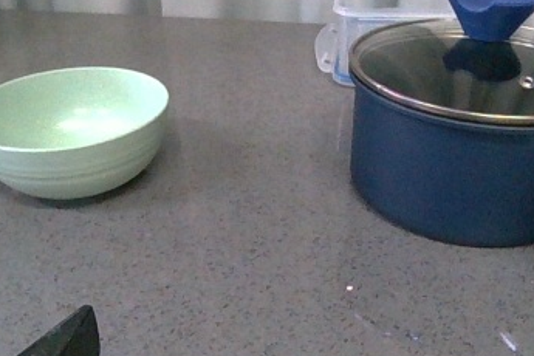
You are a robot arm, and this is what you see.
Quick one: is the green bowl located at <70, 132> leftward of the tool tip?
Yes.
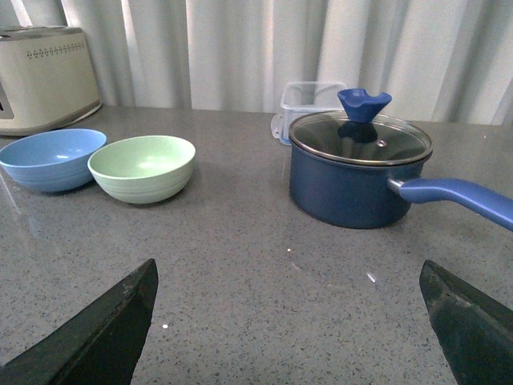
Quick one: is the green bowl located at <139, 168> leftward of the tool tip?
Yes.
